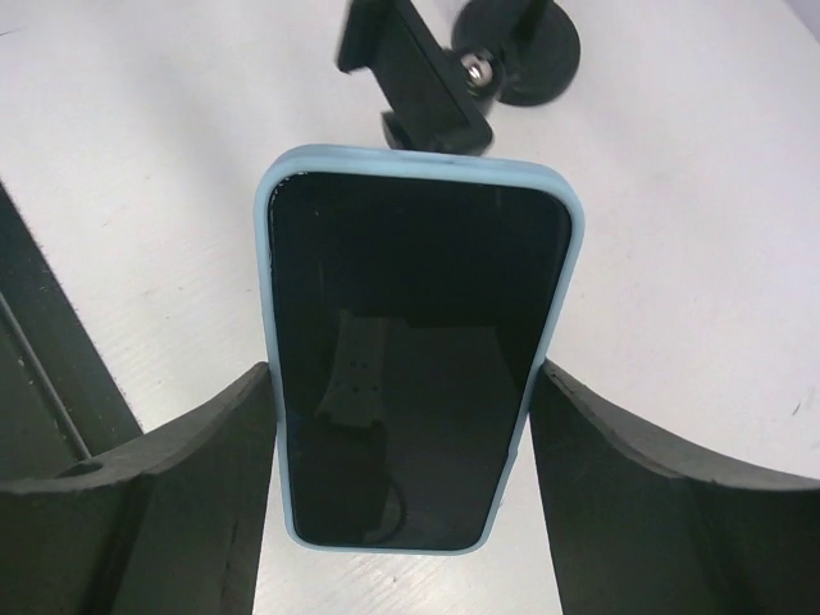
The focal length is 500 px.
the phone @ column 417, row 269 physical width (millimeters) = 73
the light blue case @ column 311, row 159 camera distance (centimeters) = 10.6
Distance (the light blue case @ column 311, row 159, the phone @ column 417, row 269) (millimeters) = 34
